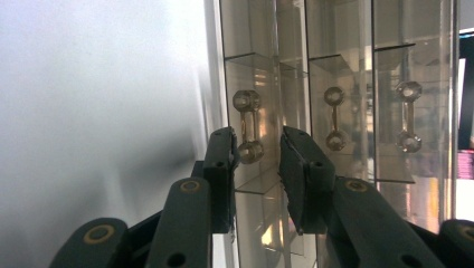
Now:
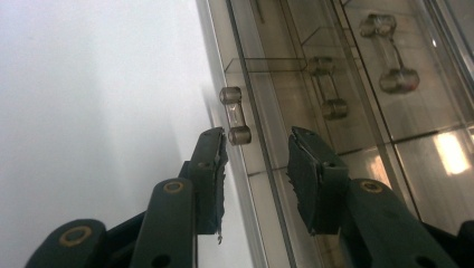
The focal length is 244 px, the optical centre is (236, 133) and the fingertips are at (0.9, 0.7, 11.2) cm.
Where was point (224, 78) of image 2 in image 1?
[219, 66]
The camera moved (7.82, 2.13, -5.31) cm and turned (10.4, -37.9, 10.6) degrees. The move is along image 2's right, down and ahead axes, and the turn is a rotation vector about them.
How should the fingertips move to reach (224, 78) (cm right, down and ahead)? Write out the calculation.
Same point in image 1: (219, 66)
Lens distortion: small
Without the rotation = (219, 66) rotated by (-10.4, 37.9, -10.6) degrees = (386, 94)
Shift in x = 386 − 224 = 162 px
Pixels from centre = 386 − 236 = 150 px
Depth = (focal length × move right − pixels from centre × move ahead) / shift = (244 × 7.82 − 150 × (-5.31)) / 162 = (1908.08 − (-796.5)) / 162 = 2704.58 / 162 = 16.7 cm
Right of the camera = (x − centre x) × depth / focal length = (224 − 236) × 16.7 / 244 = -0.8 cm
Down from the camera = (y − centre y) × depth / focal length = (78 − 133) × 16.7 / 244 = -3.8 cm
Offset = (right, down, depth) − fingertips = (-0.8, -3.8, 16.7) − (0.9, 0.7, 11.2) = (-1.7, -4.5, 5.5) cm
Would the fingertips close on that exact spot? no
